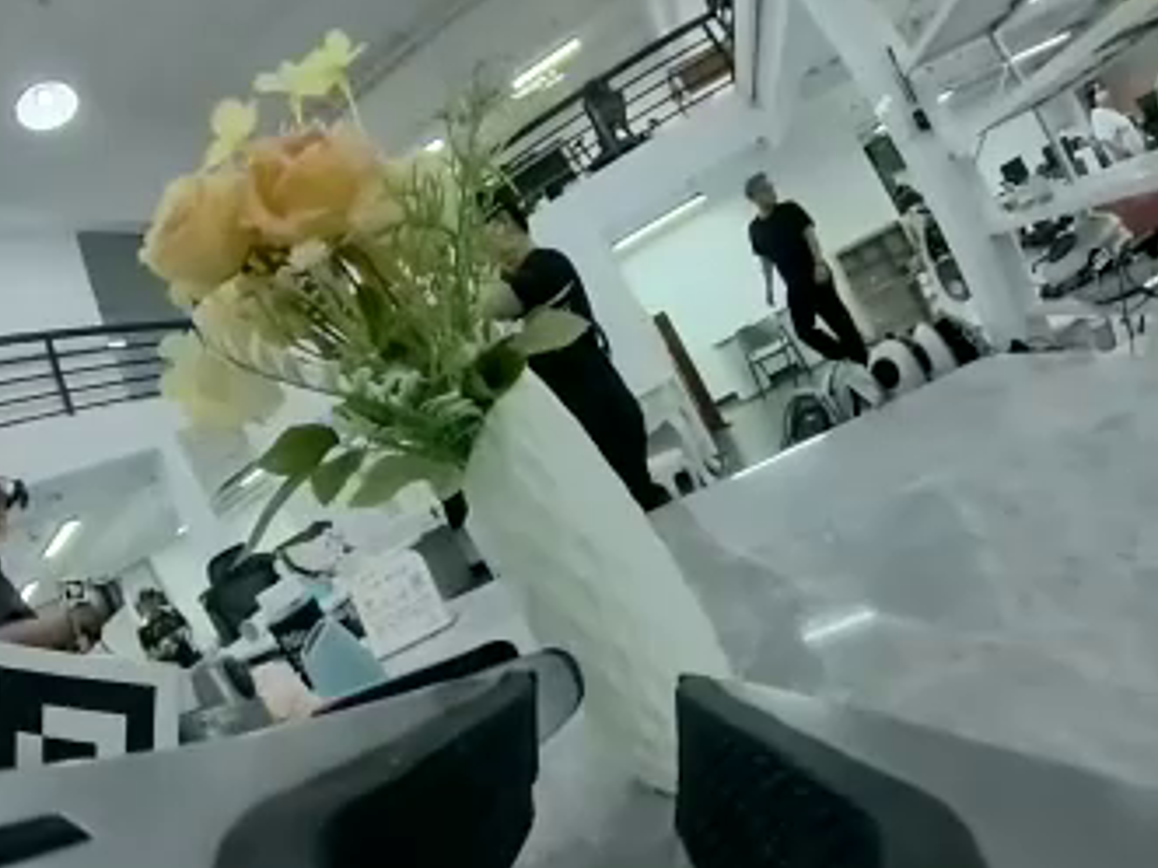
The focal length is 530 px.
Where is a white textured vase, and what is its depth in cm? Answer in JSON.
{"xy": [558, 526], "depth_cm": 20.3}
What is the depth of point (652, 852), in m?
0.191
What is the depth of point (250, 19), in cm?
402.0
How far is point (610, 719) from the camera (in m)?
0.211
